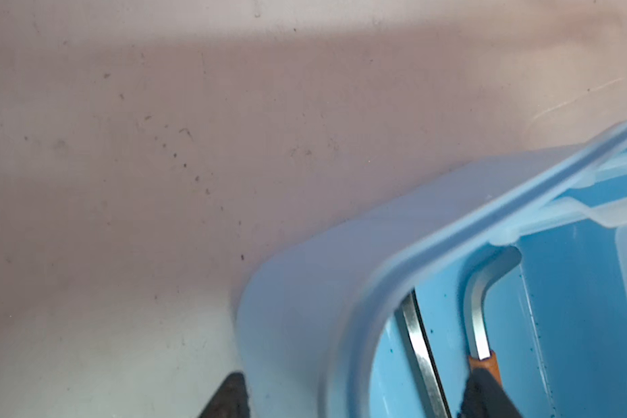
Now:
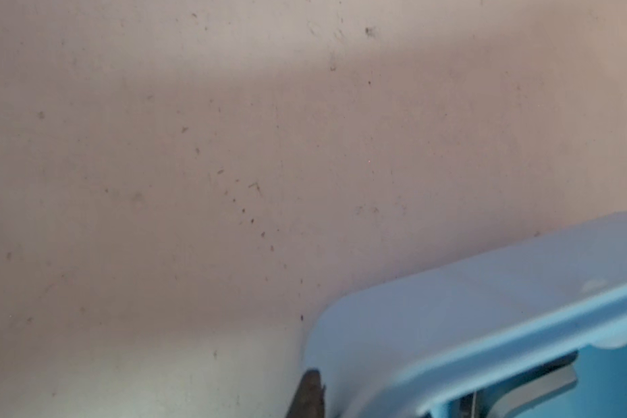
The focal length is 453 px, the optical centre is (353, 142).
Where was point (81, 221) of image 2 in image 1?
[0, 170]
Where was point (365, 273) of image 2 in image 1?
[302, 213]
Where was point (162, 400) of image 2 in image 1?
[103, 345]
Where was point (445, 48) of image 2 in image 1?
out of view
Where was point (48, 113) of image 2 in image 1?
out of view
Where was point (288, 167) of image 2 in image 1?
[218, 111]
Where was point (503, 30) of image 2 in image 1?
out of view
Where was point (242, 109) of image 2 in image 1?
[167, 54]
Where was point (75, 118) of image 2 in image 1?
out of view
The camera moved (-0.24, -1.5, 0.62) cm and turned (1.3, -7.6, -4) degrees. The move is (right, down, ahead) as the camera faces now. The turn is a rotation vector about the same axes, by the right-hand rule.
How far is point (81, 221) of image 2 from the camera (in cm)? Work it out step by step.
Same point in image 1: (0, 170)
Lens distortion: small
Without the rotation = (0, 170) rotated by (-1.3, 7.6, 4) degrees = (86, 157)
Shift in y = 157 − 221 = -64 px
Pixels from centre = 157 − 142 = 15 px
Depth = (focal length × move down − pixels from centre × move ahead) / shift = (453 × (-1.5) − 15 × 0.62) / (-64) = (-679.5 − 9.3) / (-64) = -688.8 / (-64) = 10.8 cm
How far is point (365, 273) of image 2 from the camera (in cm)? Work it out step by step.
Same point in image 1: (302, 213)
Lens distortion: small, but non-square pixels can throw off triangulation
Estimated depth ≈ 15.1 cm
